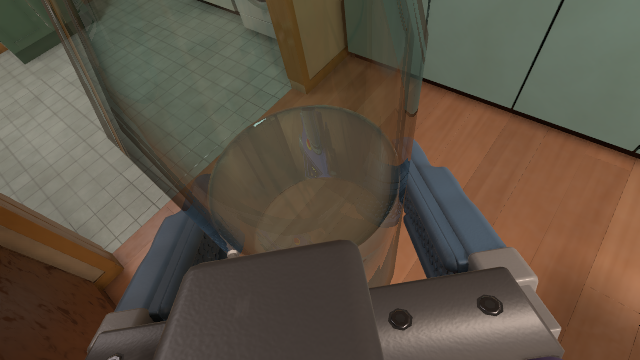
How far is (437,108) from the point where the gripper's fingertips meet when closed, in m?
1.503

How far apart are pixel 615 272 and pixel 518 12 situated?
898 millimetres

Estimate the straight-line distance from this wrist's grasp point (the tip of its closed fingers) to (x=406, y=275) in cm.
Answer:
106.1

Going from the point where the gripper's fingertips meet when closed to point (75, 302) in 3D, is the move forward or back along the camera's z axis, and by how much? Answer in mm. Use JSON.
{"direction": "forward", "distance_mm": 809}

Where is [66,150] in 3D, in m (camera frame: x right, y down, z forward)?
(-1.369, -0.159, 1.744)

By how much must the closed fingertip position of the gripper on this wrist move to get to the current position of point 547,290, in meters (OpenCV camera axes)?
(0.730, 0.352, 0.870)

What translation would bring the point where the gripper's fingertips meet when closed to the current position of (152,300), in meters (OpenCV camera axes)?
(-0.043, 0.035, -0.064)

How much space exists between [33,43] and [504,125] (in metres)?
3.075

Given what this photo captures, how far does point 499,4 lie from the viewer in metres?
1.094

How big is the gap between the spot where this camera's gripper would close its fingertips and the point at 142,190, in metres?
1.582

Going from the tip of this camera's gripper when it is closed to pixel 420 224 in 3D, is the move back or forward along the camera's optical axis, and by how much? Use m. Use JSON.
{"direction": "back", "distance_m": 0.039}

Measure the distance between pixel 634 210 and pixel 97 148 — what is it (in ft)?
7.767

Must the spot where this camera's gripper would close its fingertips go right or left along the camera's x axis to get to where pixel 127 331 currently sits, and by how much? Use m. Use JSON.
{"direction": "left", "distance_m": 0.038}

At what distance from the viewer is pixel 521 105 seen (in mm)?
1309

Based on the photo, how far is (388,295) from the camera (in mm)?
70

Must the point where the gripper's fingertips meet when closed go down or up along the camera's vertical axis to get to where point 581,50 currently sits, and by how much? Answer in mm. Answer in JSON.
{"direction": "up", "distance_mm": 416}

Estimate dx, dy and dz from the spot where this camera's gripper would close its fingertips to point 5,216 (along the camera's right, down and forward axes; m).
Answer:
(-0.857, 0.100, 0.728)

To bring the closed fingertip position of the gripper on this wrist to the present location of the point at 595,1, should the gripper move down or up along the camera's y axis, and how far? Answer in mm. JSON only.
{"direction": "up", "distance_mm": 514}

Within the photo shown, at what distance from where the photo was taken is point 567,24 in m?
1.012

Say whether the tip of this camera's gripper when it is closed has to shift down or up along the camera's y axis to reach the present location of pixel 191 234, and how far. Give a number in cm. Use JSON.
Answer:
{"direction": "down", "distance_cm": 2.0}
